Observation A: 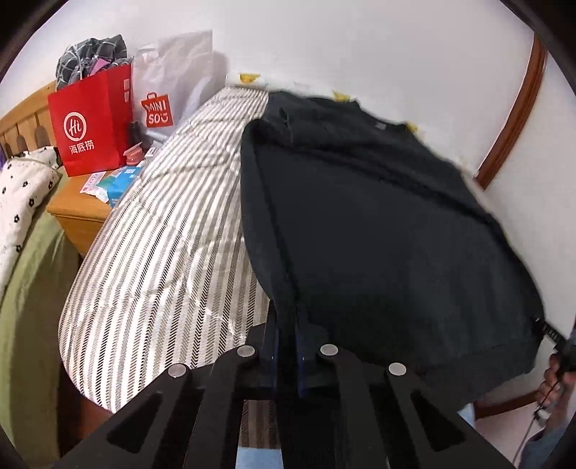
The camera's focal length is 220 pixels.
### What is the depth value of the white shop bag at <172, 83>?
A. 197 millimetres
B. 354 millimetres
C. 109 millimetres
B. 354 millimetres

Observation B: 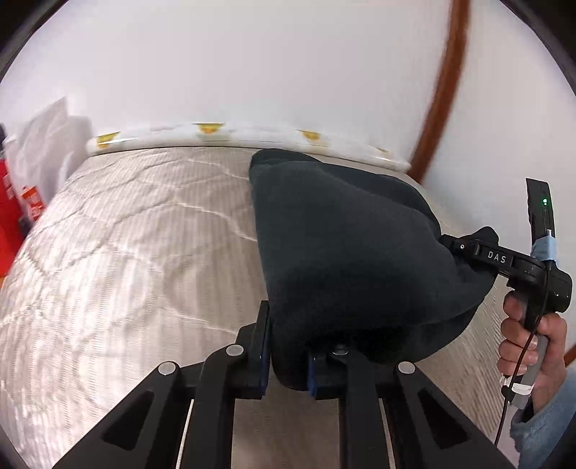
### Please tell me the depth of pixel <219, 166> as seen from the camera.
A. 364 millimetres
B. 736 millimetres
A. 364 millimetres

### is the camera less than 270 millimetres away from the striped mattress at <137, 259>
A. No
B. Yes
B. Yes

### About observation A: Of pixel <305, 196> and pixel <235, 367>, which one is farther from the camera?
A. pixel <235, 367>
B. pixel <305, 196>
B. pixel <305, 196>

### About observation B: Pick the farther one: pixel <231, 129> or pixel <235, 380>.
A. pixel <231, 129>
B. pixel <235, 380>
A. pixel <231, 129>

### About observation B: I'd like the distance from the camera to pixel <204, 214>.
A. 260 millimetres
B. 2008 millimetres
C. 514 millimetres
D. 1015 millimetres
A. 260 millimetres

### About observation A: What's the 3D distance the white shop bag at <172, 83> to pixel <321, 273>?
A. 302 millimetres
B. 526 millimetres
B. 526 millimetres

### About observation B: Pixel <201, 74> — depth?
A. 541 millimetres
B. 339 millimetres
B. 339 millimetres

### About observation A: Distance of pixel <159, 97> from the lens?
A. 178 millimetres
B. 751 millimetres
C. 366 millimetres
C. 366 millimetres

